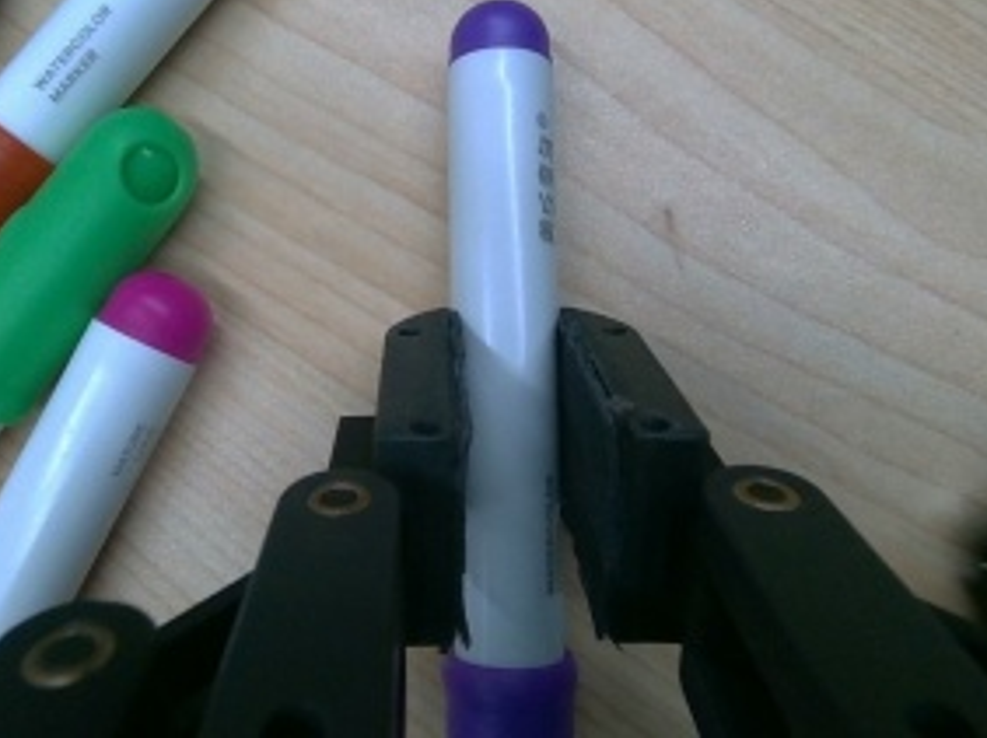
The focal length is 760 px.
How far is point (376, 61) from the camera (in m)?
0.12
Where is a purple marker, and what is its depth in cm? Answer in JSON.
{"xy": [113, 400], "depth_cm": 9.9}
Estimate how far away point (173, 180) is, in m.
0.10
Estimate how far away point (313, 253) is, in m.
0.11
